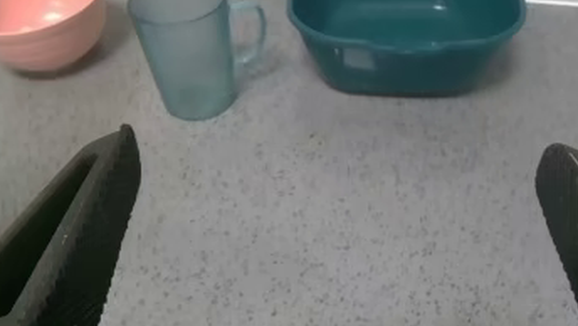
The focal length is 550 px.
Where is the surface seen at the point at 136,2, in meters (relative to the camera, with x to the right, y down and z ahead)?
(-0.131, -0.138, 0.476)

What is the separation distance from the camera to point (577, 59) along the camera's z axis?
0.550 metres

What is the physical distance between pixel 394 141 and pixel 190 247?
19.9 cm

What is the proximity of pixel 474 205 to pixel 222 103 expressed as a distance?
0.797 feet

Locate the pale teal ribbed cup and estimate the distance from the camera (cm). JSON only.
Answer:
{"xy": [187, 42], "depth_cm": 45.1}

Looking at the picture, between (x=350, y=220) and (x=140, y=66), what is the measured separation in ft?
0.979

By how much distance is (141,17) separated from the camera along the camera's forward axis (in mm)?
479

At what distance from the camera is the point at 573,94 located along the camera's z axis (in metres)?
0.512

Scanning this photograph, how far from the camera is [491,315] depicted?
1.192ft

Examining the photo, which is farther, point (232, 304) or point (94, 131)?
point (94, 131)

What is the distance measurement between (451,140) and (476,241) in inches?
4.28

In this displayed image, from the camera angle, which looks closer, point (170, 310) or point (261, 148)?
point (170, 310)

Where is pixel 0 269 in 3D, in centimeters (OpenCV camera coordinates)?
(-4.4, 1.6, 8.3)

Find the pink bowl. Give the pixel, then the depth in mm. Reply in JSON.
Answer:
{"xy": [31, 12], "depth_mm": 607}

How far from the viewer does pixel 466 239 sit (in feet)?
1.336

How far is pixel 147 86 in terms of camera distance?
56.0 centimetres

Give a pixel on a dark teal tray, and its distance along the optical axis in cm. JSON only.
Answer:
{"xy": [407, 4], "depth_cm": 61.0}

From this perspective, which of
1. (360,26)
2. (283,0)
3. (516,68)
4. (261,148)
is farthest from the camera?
(283,0)

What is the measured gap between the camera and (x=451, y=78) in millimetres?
484

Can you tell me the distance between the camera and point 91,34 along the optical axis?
564 mm
